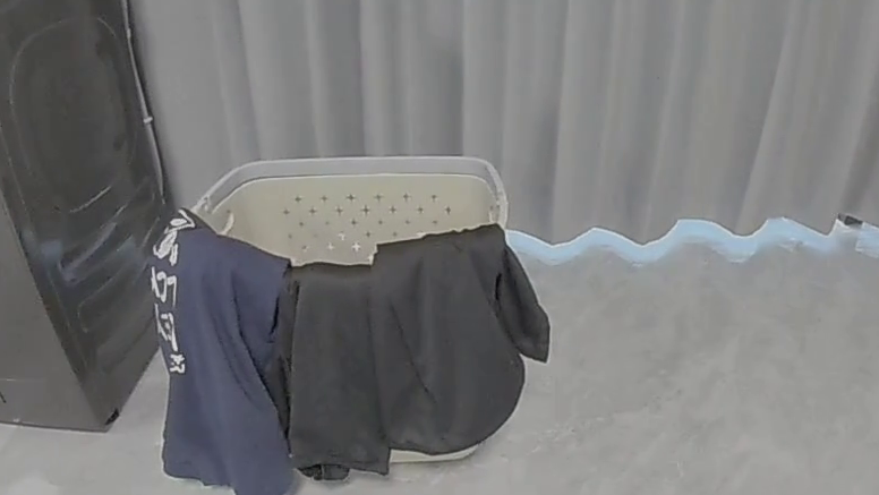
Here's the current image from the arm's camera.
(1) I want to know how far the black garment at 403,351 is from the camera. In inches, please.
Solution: 24.7 in from the camera.
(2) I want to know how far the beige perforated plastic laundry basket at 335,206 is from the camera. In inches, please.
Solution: 33.7 in from the camera.
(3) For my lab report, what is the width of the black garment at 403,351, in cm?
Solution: 31.2 cm wide.
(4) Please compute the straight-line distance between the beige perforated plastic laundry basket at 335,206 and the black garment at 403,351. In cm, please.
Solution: Best guess: 30.9 cm.
